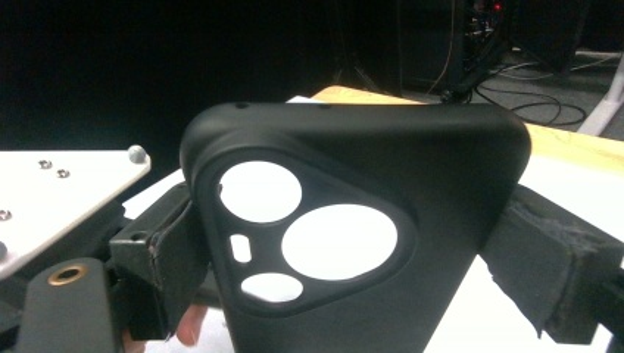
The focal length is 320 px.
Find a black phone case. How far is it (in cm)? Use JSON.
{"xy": [426, 162], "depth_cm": 7.0}
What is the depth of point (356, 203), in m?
0.074
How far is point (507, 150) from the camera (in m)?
0.070
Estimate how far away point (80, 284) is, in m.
0.061
